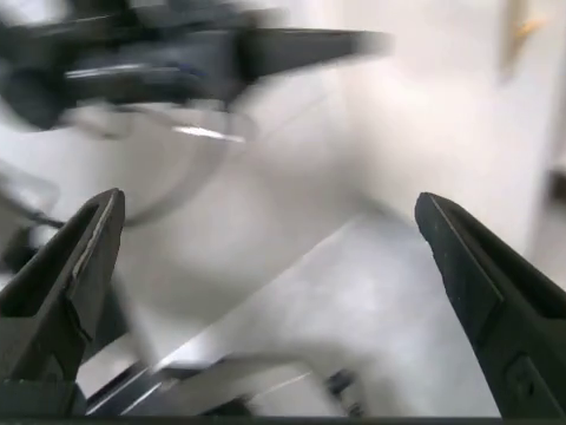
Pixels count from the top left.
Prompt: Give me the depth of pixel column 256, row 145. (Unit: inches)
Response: The depth is 31.4 in.

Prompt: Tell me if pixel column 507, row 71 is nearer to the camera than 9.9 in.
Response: no

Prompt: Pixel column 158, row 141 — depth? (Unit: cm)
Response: Roughly 68.6 cm from the viewpoint.

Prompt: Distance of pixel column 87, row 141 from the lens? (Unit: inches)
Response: It's about 24.7 in away.

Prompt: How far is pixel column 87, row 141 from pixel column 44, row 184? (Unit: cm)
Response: roughly 11.0 cm

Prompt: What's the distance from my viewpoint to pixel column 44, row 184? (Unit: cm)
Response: 62.8 cm or so.

